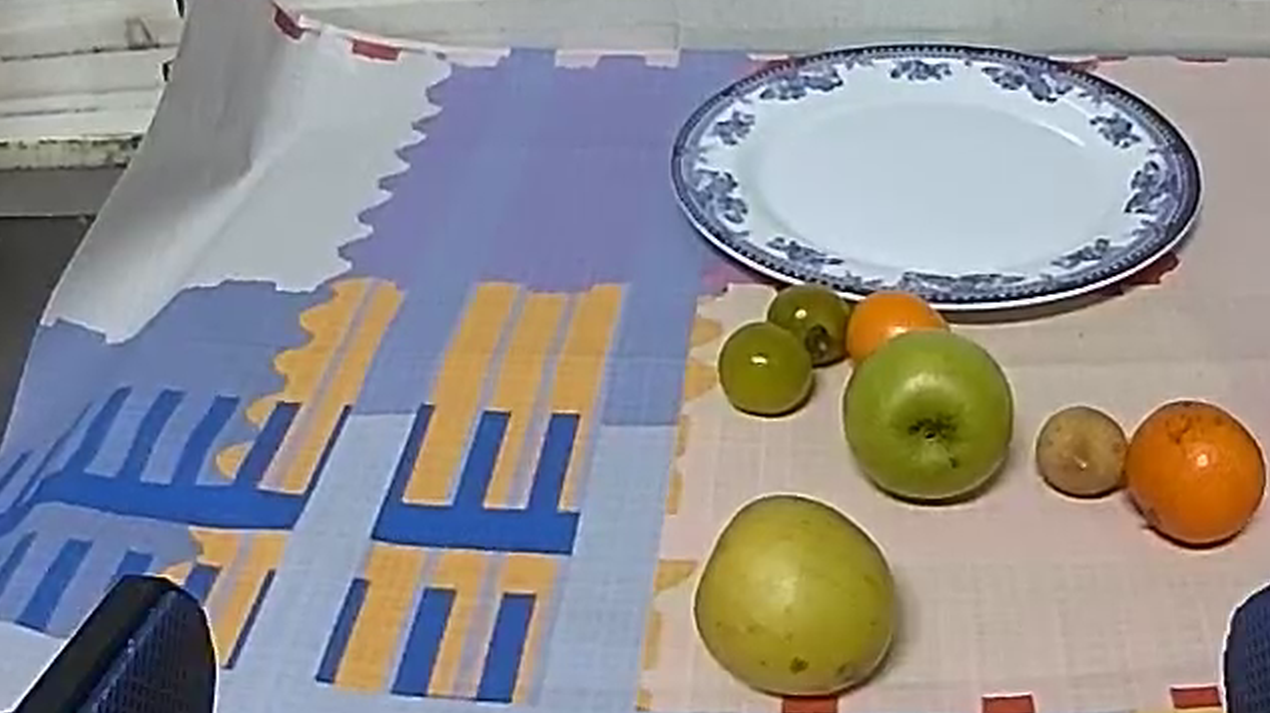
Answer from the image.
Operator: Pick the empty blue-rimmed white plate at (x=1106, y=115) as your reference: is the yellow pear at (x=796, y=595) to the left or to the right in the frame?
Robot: left
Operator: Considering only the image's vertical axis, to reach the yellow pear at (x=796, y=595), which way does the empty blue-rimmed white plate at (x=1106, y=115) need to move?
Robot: down
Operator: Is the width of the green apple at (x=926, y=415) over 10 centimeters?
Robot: no
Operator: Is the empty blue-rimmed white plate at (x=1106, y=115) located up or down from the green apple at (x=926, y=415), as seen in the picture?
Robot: up
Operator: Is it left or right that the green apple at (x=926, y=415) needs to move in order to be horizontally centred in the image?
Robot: left
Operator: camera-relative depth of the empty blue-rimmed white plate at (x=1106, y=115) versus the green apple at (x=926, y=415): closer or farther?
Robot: farther
